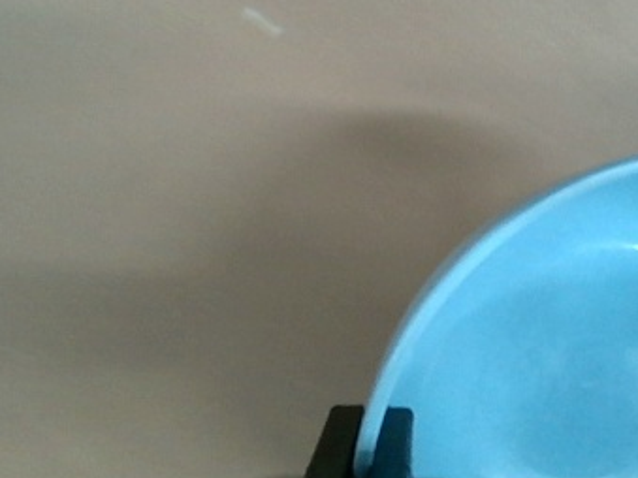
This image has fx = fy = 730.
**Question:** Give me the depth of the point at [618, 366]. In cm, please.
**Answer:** Approx. 17.7 cm

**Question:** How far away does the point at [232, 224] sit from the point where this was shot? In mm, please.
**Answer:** Approx. 236 mm

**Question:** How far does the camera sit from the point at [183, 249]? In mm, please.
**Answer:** Approx. 238 mm

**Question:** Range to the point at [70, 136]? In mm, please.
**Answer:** Approx. 228 mm

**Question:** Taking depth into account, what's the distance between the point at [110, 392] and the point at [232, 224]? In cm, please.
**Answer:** Approx. 7.0 cm

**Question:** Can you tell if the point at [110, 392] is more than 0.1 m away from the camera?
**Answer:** Yes

